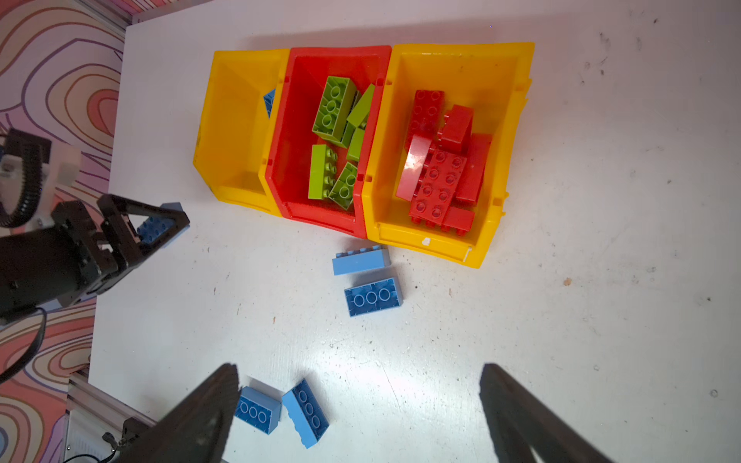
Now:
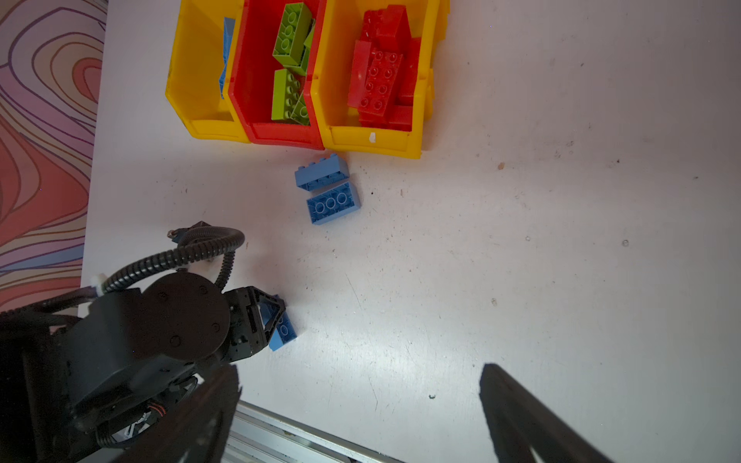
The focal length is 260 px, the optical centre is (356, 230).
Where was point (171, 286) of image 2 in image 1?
moved
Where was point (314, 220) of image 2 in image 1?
[352, 313]
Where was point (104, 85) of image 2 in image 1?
[120, 121]
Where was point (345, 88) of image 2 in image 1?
[393, 174]
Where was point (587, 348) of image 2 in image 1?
out of view
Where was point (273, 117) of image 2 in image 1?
[310, 196]
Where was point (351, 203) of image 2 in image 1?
[395, 302]
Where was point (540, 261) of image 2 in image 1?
[610, 396]
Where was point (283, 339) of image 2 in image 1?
[314, 432]
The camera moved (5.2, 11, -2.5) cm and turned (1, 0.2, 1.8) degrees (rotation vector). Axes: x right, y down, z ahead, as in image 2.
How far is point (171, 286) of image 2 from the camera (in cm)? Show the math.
Same point in image 1: it moved, so can't triangulate
Depth by eye: about 17.3 cm
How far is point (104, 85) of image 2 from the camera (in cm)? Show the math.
Same point in image 1: (120, 121)
Lens distortion: small, but non-square pixels can throw off triangulation
Depth by eye: about 56.8 cm
